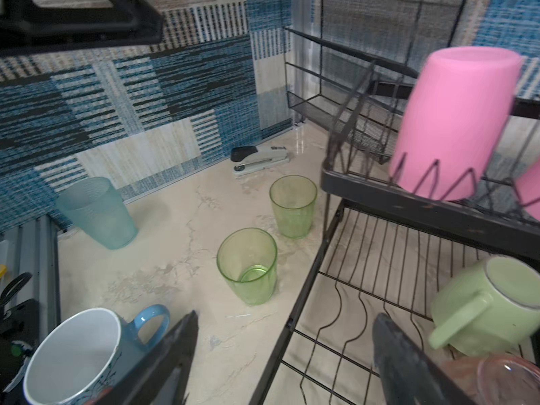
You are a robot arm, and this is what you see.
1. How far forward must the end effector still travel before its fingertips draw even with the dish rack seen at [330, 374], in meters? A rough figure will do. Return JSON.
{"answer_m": 0.10}
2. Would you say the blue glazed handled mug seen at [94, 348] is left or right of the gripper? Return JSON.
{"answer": "left"}
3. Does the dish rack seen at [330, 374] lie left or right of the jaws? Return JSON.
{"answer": "right"}
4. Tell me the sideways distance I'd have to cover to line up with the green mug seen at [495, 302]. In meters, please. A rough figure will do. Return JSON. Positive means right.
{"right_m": 0.21}
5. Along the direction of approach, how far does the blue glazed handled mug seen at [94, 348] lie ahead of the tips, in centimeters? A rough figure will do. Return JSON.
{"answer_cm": 11}
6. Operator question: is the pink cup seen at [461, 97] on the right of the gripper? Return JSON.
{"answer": true}
